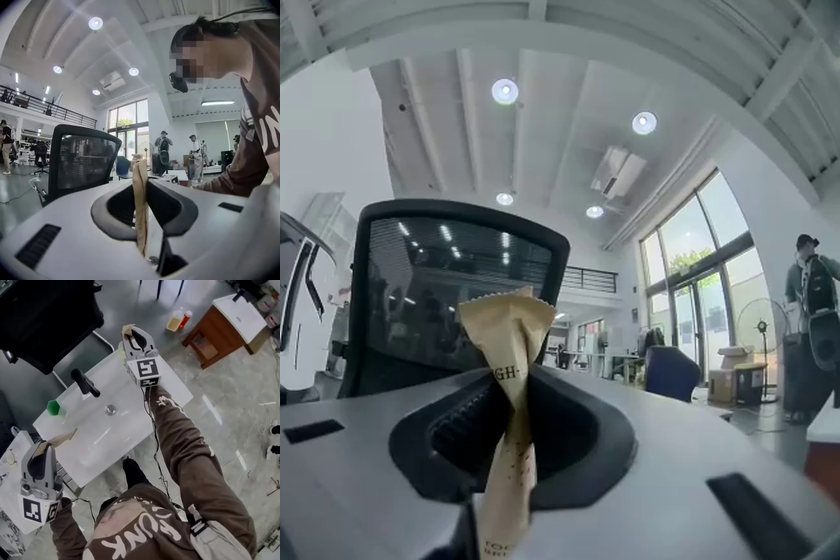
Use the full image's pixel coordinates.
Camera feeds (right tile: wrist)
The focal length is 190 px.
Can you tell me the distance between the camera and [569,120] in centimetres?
404.2

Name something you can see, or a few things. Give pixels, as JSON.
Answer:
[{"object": "wrapper", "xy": [509, 327]}]

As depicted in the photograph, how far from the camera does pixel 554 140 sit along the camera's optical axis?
180.54 inches

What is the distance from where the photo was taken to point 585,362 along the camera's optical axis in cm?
608.7

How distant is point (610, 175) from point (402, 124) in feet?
19.49

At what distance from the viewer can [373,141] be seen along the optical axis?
5.233ft

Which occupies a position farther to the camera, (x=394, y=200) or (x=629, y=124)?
(x=629, y=124)

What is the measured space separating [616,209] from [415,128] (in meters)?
6.59

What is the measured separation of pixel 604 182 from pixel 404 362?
562.3 cm

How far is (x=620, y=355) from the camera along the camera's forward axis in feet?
17.60

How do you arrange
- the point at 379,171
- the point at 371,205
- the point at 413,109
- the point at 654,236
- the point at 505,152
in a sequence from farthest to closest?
the point at 654,236
the point at 505,152
the point at 413,109
the point at 379,171
the point at 371,205

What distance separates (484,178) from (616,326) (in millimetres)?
6795

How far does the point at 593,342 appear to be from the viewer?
6383 mm

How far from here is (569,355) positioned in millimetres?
6319

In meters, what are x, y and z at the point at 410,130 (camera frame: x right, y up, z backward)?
(-4.016, 4.329, -3.495)

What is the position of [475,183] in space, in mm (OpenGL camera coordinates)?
(-2746, 3278, -5602)

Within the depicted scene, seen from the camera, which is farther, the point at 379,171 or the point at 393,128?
the point at 393,128

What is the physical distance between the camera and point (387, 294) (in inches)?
12.13
